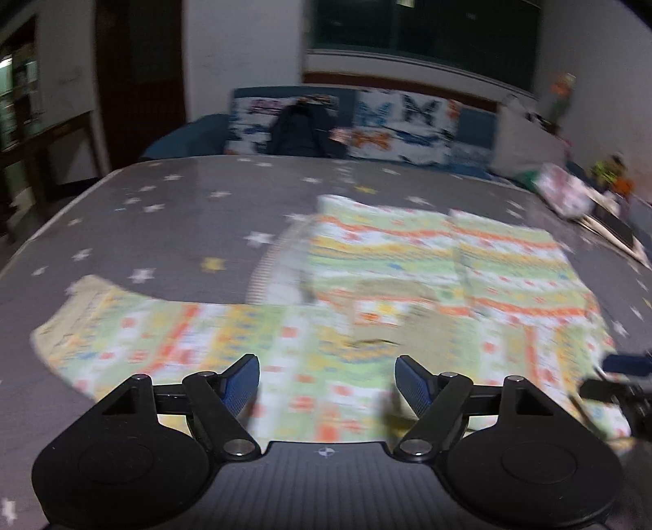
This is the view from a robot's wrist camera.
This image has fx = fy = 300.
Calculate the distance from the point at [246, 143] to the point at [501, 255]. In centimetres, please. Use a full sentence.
The segment joining the point at [246, 143] and the point at [501, 255] has a length of 148.4 centimetres.

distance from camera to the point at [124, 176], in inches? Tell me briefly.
The depth of the point at [124, 176] is 18.9 inches.

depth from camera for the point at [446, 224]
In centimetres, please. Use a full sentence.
The z-distance from the camera to the point at [446, 224] is 35.5 centimetres.

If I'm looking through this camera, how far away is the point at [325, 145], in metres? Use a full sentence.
Relative to the camera, the point at [325, 145] sits at a depth of 1.243 metres.

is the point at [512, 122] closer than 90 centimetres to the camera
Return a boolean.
False

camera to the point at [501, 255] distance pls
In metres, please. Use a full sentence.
Looking through the camera, the point at [501, 255] is about 0.316 metres away.

